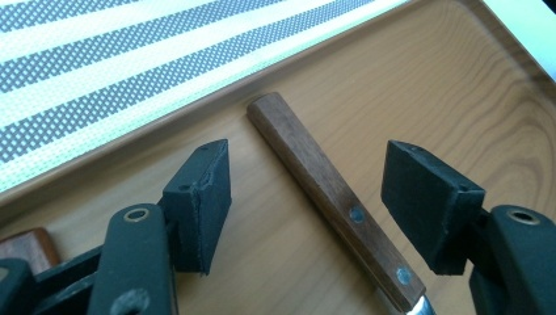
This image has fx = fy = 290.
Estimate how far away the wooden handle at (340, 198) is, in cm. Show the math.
Real span: about 1.5 cm
Edges: (322, 213), (351, 190)
Apparent span = sqrt((351 - 322)^2 + (213 - 190)^2) = 37 px
Distance = focal length * real span / apparent span = 290 * 1.5 / 37 = 11.8 cm
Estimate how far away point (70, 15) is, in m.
0.114
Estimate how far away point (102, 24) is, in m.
0.118
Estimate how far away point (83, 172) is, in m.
0.086
